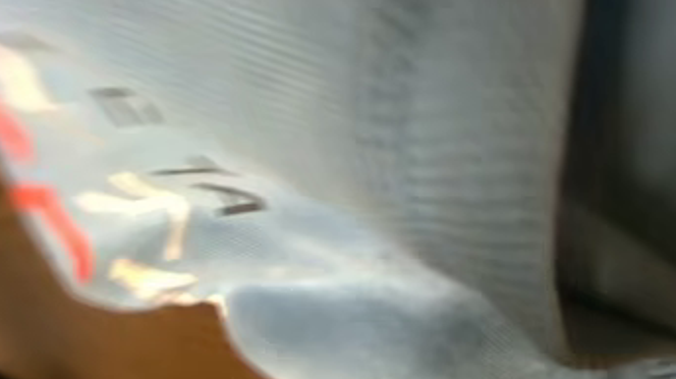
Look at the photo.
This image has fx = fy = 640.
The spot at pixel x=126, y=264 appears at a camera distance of 161 millimetres.
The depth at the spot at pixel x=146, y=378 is 288 millimetres.
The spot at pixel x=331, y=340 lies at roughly 134 millimetres from the camera.
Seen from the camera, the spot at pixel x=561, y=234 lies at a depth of 100 millimetres.
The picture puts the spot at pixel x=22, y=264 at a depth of 302 millimetres.
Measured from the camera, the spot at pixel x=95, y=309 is 279 millimetres away.
